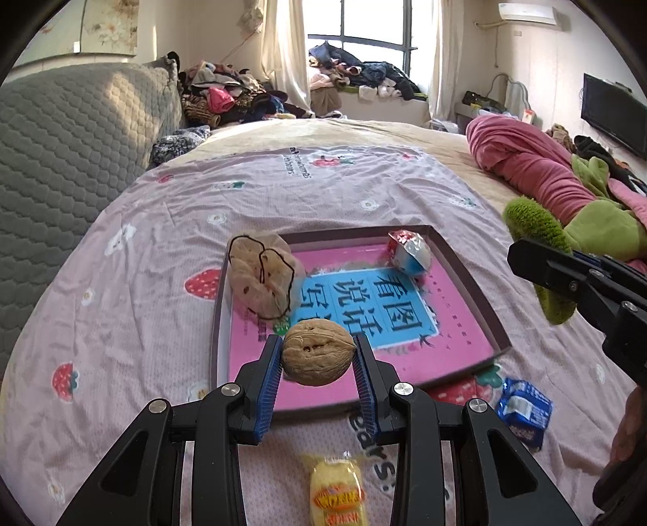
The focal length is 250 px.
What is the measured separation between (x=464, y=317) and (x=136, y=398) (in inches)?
15.08

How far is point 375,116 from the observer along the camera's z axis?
7.447ft

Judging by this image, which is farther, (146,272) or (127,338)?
(146,272)

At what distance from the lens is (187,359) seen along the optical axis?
23.0 cm

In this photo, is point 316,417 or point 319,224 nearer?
point 316,417

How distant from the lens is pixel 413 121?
91.35 inches

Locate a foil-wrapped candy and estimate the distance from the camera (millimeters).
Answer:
(409, 253), 288 millimeters

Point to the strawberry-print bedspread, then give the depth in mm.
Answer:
(121,324), 247 mm

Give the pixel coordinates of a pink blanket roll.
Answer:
[530,166]

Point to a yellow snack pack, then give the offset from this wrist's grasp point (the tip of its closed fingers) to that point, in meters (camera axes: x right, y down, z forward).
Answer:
(338, 490), offset (0.013, 0.118, 0.000)

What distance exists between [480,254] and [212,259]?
427 millimetres

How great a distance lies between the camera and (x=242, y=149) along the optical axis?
79.5 cm

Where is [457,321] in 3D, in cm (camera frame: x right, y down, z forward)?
(16.5, 5.3, 26.4)

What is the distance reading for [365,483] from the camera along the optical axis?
150 millimetres

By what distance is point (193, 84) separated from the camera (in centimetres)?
115.2

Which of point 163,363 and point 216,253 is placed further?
point 216,253

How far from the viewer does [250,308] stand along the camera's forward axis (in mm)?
265

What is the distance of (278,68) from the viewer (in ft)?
5.387

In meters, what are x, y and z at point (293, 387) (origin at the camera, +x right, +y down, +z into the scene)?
(-0.025, 0.102, 0.216)

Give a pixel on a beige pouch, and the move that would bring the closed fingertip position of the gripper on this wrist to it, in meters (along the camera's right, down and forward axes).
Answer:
[263, 279], offset (-0.062, -0.032, 0.139)

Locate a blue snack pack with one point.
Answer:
[524, 411]

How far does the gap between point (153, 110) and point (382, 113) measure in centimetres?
231.4

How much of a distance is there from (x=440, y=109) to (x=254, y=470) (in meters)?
3.123
